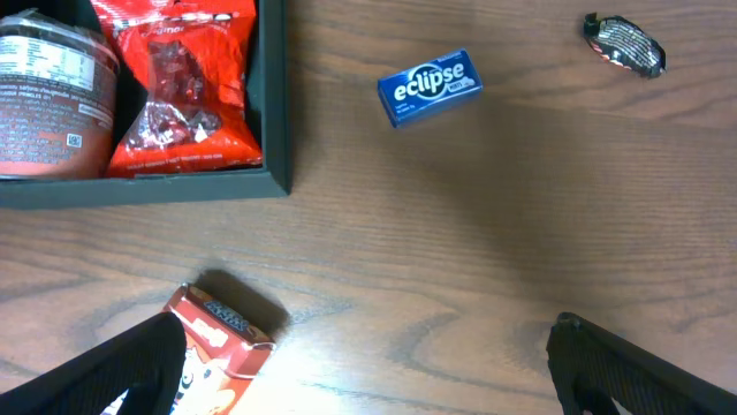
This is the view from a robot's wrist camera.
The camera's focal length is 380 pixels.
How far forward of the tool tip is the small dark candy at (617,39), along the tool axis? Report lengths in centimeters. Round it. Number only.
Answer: 27
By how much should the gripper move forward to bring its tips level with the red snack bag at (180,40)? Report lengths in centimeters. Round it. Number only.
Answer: 21
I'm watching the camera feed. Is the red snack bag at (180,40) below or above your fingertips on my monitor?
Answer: above
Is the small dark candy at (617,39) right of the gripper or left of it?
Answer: right
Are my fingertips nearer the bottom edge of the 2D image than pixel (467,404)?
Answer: no
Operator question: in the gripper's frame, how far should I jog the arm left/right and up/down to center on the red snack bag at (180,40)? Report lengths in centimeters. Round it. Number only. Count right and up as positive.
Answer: (-13, 7)
